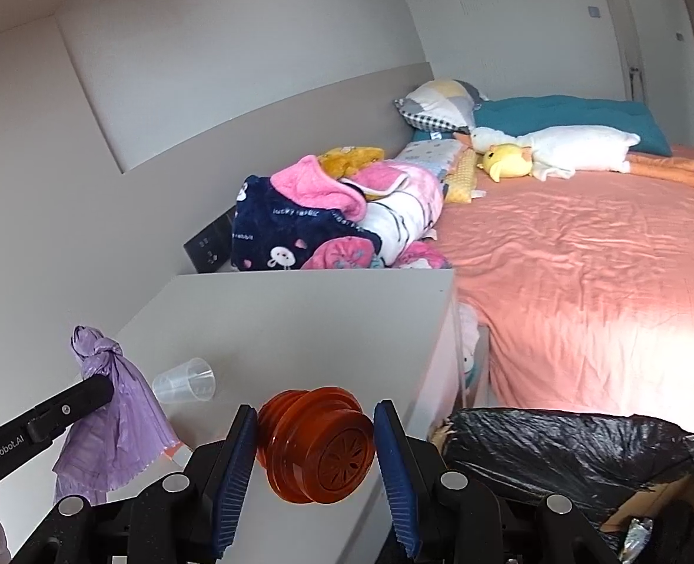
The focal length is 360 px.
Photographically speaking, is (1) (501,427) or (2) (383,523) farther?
(1) (501,427)

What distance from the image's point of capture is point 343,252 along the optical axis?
0.563 m

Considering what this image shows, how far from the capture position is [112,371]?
0.602ft

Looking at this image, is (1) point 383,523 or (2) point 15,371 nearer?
(1) point 383,523

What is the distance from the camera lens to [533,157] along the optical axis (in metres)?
1.255

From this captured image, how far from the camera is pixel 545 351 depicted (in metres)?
0.700

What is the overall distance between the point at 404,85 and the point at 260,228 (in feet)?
5.302

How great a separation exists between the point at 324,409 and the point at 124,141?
62.5 centimetres

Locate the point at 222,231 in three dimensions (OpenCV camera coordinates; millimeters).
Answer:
(-257, -109, 718)

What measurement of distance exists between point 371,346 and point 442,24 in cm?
280.1

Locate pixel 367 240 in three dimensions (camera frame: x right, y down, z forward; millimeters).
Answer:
(34, -68, 593)

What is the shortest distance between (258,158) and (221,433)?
0.701 m

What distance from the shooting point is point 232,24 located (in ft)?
2.354

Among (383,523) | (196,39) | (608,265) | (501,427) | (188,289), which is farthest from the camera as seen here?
(608,265)

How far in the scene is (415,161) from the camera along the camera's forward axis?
136.9 cm

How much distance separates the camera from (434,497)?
0.071 meters

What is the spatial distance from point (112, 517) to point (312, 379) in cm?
25.6

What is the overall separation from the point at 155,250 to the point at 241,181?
27.4 centimetres

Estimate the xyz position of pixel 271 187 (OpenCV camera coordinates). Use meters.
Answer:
(-0.138, -0.178, 0.650)

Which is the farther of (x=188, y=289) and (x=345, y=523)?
(x=188, y=289)

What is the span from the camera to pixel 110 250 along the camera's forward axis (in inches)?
19.93

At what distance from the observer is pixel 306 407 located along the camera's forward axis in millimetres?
113

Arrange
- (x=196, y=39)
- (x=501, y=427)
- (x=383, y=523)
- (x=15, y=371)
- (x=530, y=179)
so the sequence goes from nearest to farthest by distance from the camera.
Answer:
(x=383, y=523) → (x=501, y=427) → (x=15, y=371) → (x=196, y=39) → (x=530, y=179)
